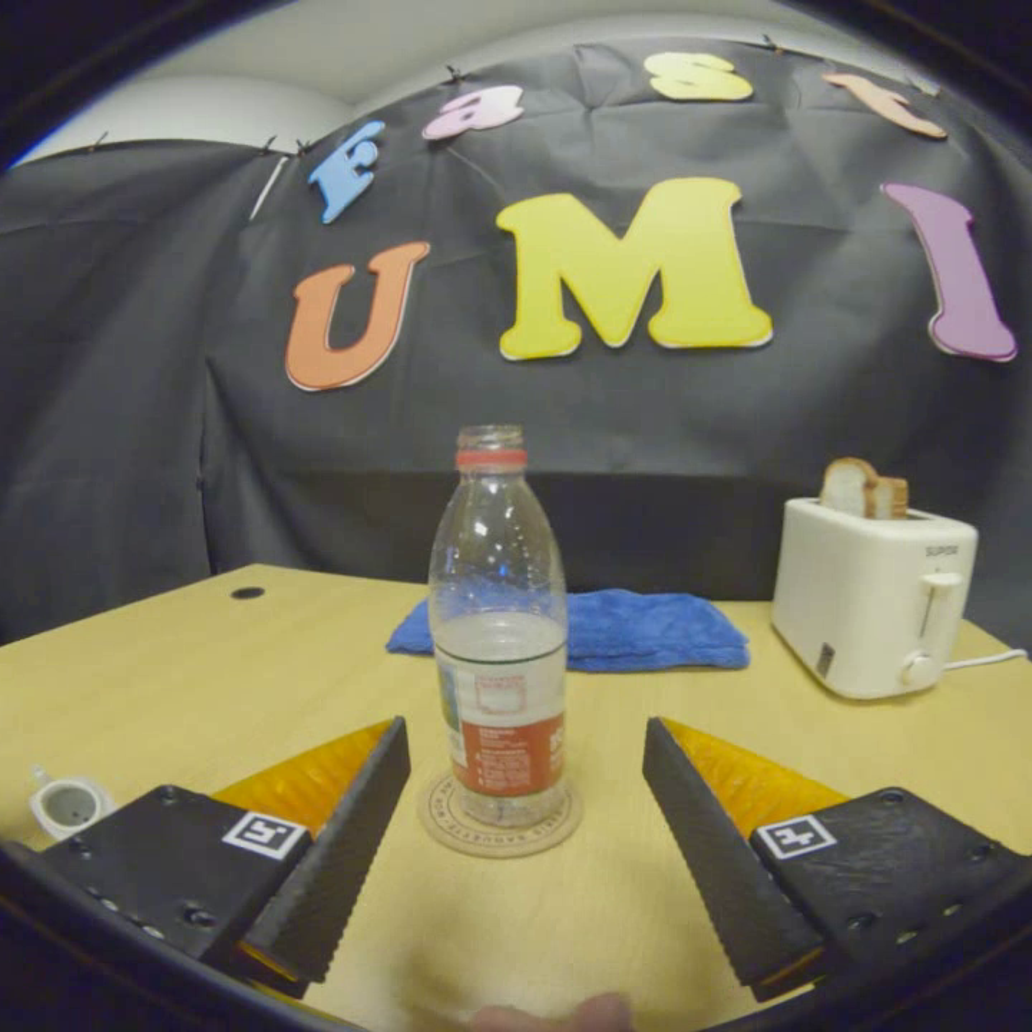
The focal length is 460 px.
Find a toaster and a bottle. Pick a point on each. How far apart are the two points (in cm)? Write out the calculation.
Toaster: pixel (875, 575), depth ≈ 25.4 cm
Bottle: pixel (499, 578), depth ≈ 16.0 cm
Offset in the image plane ≈ 25.2 cm
Depth offset = 25.4 - 16.0 = 9.4 cm
Straight-line distance = √(offset in the image plane² + depth offset²) = √(25.2² + 9.4²) = 26.9 cm
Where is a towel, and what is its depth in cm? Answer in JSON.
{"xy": [632, 632], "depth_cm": 41.6}
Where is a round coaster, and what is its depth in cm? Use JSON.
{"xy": [473, 836], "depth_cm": 18.1}
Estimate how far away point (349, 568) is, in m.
0.676
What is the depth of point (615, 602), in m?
0.481
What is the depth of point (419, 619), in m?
0.454
